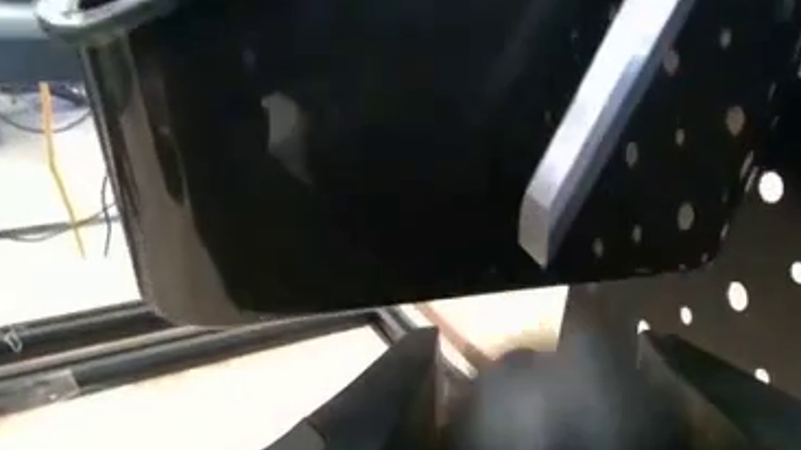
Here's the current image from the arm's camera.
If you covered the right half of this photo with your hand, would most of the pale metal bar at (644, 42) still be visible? No.
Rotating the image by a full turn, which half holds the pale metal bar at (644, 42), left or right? Right.
